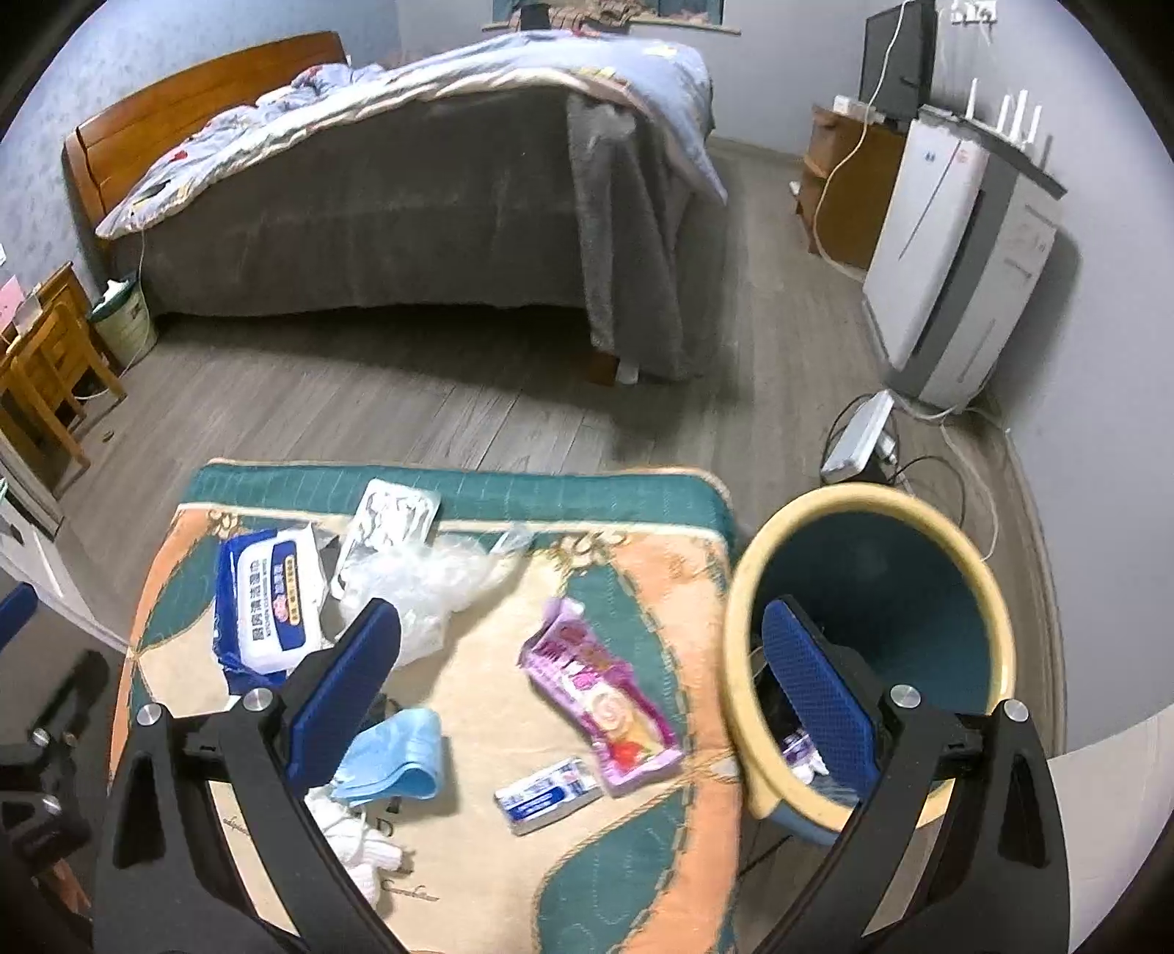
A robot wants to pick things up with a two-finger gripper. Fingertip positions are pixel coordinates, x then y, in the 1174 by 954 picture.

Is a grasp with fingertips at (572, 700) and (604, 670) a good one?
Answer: No

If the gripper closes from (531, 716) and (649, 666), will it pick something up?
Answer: Yes

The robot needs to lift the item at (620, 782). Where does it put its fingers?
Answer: [[553, 723], [622, 647]]

